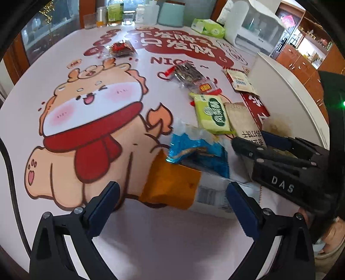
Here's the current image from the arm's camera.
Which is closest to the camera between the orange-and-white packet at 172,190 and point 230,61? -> the orange-and-white packet at 172,190
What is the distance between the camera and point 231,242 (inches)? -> approximately 4.2 in
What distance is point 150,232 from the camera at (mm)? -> approximately 102 mm
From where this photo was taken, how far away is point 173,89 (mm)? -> approximately 189 mm
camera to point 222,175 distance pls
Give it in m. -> approximately 0.127 m
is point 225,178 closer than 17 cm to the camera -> yes
